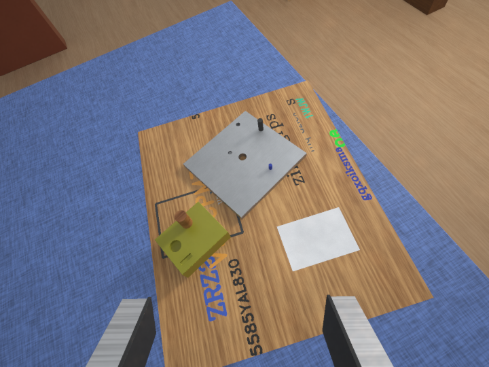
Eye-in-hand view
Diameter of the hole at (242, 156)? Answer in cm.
1.3 centimetres
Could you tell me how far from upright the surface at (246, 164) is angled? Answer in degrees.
90 deg
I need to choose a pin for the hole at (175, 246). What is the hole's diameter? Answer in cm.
1.6 centimetres
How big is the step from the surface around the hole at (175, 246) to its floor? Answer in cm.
0.6 centimetres
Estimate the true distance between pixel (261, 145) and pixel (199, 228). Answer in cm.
16.1 centimetres
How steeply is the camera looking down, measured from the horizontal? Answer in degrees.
62 deg
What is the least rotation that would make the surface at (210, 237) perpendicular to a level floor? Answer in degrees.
90 deg
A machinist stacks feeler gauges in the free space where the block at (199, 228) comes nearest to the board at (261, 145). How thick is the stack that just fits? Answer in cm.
2.6 centimetres
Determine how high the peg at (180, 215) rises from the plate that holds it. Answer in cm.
2.7 centimetres
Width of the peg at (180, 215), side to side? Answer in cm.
1.5 centimetres
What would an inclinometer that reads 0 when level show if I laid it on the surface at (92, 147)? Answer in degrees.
0 deg
